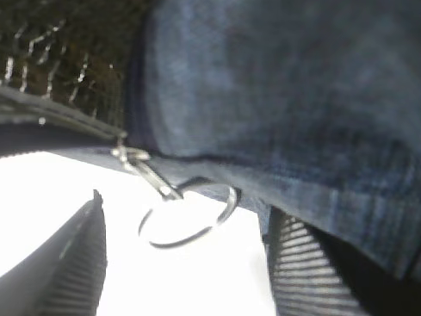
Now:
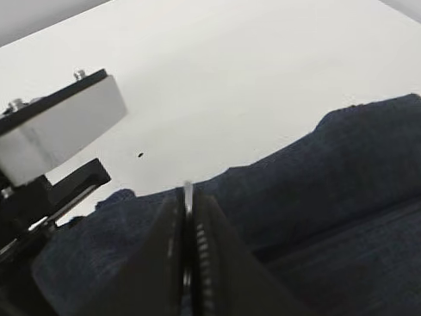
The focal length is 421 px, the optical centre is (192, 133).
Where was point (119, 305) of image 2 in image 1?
on the gripper
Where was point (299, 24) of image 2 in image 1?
out of view
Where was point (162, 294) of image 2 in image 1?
on the gripper
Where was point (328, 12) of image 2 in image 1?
out of view
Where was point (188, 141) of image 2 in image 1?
out of view
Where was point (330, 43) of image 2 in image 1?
out of view
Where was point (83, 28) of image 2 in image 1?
out of view
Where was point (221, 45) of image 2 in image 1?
out of view
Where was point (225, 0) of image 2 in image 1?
out of view
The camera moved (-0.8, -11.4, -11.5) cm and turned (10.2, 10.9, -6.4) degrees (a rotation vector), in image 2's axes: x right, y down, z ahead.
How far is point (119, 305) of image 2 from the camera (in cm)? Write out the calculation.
Match in image 1: it moves with the camera, so can't triangulate
Depth by eye ≈ 6.9 cm
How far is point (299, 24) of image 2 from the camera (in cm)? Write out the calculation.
Match in image 1: out of view, so can't triangulate
Depth by eye ≈ 55.9 cm
